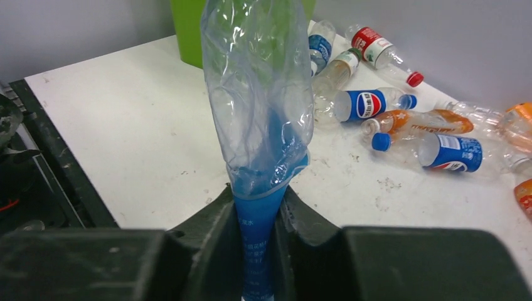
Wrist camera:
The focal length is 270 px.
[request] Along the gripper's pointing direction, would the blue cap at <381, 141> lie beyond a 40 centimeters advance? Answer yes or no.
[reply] no
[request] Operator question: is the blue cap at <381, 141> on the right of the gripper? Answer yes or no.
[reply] yes
